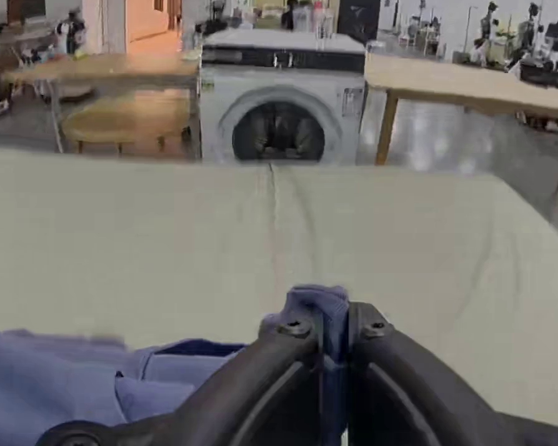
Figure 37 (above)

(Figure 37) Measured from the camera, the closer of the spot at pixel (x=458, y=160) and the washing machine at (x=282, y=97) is the washing machine at (x=282, y=97).
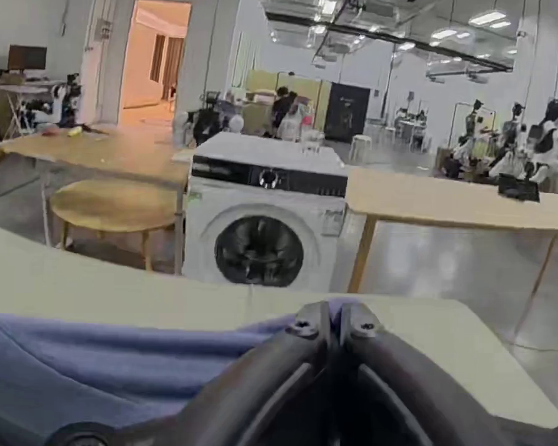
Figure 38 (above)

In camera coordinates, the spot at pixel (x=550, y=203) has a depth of 1.7 m.
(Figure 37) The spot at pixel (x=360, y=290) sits 0.5 m from the camera.
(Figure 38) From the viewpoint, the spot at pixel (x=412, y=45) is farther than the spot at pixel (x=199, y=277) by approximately 5.4 m.
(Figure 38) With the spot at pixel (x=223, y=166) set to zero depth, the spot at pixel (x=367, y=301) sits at -0.3 m.
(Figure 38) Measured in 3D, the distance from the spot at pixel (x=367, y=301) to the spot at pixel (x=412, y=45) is 7.7 m.
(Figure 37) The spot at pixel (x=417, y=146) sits 2.7 m from the camera.
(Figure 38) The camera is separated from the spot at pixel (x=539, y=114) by 4.8 m.
